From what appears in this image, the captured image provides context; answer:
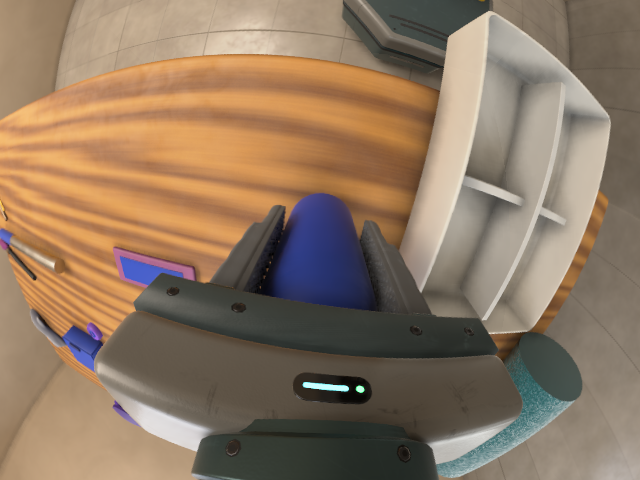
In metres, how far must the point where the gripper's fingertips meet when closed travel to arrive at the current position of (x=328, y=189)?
0.086

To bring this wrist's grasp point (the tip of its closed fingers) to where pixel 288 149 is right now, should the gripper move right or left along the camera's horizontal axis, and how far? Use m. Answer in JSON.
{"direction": "left", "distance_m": 0.039}

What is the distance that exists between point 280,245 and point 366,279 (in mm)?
64

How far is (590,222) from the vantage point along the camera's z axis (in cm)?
27.7

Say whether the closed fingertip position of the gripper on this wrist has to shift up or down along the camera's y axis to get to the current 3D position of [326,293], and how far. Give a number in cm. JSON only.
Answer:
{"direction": "down", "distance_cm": 3.6}

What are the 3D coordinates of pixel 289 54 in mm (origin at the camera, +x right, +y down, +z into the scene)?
(-124, -754, 776)

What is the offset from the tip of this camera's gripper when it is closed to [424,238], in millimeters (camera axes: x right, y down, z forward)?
(106, 11, 29)

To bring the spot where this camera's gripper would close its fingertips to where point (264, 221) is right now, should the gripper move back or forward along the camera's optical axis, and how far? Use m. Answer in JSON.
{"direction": "back", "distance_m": 0.045}

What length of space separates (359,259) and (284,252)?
0.045 meters

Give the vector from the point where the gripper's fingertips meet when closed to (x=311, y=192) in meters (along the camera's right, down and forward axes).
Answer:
(-0.013, -0.044, 0.073)

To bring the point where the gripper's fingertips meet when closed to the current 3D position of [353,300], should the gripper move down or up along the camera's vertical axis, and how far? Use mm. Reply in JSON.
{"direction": "down", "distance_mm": 41}

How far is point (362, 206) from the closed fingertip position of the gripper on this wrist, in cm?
9.7

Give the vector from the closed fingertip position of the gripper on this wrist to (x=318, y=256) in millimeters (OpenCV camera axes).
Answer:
(-4, 21, -82)

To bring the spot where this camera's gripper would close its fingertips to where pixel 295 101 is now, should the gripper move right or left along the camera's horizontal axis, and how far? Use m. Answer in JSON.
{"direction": "left", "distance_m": 0.030}

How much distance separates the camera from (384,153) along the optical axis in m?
0.259

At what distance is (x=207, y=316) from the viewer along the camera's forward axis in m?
0.064

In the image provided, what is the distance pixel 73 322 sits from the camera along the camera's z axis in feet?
1.468

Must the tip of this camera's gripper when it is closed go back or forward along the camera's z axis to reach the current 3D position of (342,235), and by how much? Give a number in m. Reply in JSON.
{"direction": "back", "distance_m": 0.047}

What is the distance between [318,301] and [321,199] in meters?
0.140

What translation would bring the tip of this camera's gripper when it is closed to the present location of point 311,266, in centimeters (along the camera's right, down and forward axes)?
(-0.7, 2.5, -9.1)
